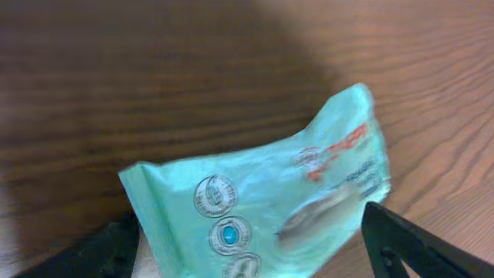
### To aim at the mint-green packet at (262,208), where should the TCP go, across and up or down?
Right: 0.7 cm, up: 0.8 cm.

